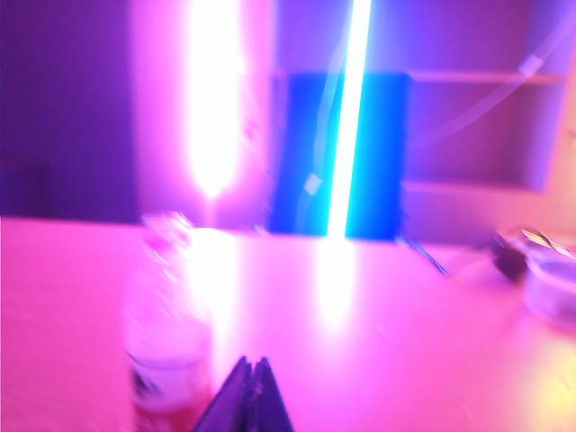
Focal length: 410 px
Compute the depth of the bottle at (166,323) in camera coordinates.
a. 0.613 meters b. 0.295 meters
b
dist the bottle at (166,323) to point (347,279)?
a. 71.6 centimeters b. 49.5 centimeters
b
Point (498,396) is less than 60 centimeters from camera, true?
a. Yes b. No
a
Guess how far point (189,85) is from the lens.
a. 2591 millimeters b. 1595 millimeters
b
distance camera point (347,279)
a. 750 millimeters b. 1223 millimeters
a
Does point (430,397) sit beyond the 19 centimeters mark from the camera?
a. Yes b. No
a
